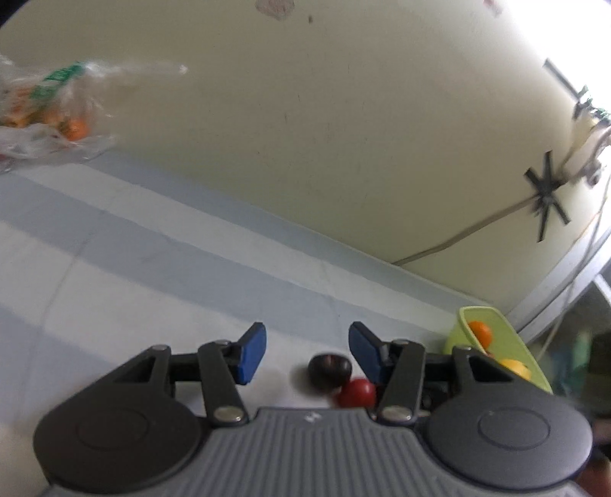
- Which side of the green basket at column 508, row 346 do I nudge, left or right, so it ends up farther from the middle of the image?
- left
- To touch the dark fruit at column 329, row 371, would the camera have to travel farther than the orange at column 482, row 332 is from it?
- no
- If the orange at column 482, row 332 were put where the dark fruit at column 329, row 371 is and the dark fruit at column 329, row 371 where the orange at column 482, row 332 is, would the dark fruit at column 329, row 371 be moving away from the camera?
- yes
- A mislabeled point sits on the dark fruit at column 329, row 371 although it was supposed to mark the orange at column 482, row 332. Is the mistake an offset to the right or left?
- left
